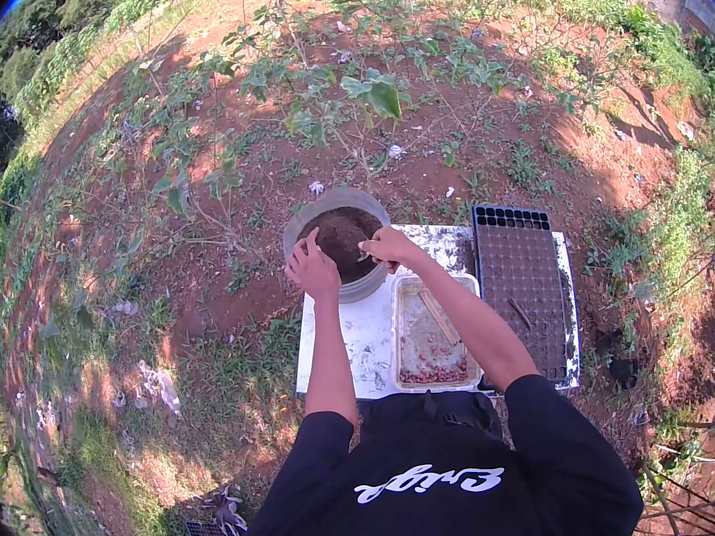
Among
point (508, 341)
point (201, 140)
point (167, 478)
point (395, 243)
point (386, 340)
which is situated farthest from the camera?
point (201, 140)

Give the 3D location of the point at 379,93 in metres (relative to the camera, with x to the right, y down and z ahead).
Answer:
(0.034, -0.285, 0.405)

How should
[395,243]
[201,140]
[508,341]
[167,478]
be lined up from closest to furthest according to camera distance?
[508,341] → [395,243] → [167,478] → [201,140]

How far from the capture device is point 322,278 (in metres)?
0.56

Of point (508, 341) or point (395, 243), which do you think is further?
point (395, 243)

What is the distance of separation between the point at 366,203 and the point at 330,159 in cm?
140.8

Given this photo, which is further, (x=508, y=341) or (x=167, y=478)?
(x=167, y=478)

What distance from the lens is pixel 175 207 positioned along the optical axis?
0.55m

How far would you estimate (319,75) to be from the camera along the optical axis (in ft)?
2.08

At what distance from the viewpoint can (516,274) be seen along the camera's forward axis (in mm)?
711

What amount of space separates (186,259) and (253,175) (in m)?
0.81

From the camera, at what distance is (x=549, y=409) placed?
0.758 feet

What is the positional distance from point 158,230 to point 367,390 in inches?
84.81

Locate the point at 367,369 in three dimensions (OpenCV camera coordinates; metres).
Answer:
(0.026, 0.265, 0.718)

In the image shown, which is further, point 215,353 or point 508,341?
point 215,353

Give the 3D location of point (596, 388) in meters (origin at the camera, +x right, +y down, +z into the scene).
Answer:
(1.369, 0.690, 1.109)

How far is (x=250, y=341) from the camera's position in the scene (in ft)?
5.02

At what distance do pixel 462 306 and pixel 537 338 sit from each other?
1.388ft

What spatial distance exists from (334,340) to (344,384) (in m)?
0.09

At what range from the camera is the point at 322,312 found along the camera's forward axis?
0.52 m

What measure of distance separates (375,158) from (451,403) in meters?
1.66

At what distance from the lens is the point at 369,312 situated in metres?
0.77

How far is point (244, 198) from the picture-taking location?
6.219ft
